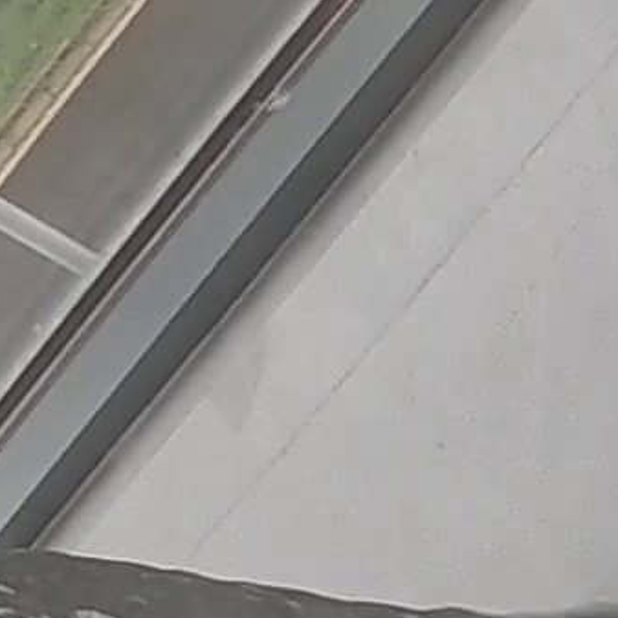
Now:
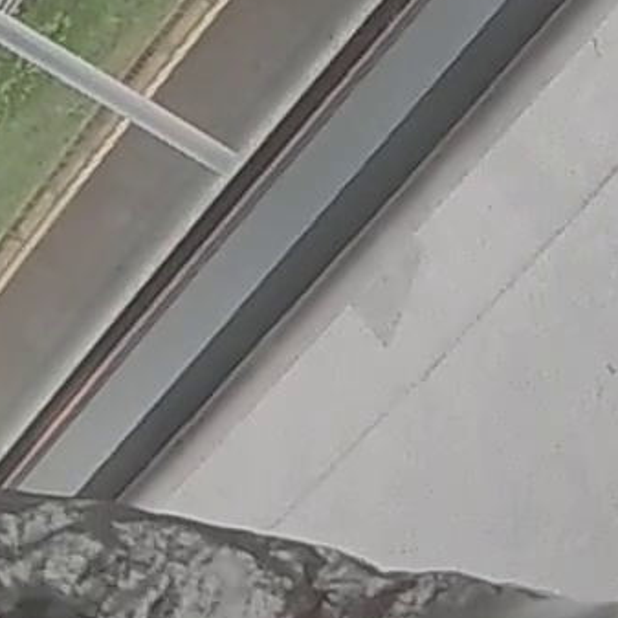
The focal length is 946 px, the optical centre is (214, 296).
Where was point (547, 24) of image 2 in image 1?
[372, 139]
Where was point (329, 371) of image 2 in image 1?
[186, 461]
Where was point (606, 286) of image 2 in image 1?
[431, 374]
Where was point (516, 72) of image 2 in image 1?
[345, 183]
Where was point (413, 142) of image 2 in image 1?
[255, 249]
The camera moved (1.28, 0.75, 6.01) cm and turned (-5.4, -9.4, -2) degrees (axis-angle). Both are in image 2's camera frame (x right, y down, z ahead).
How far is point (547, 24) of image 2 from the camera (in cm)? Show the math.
In image 1: (372, 139)
Lens distortion: too large to triangulate
Estimated depth ≈ 64.1 cm
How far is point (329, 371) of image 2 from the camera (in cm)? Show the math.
In image 1: (186, 461)
Lens distortion: small
Corrected for the turn = (186, 461) rotated by (5.4, 9.4, 2) degrees = (337, 373)
Parallax in x = 337 - 329 = 8 px, too small to triangulate
Estimated depth ≈ 68.3 cm
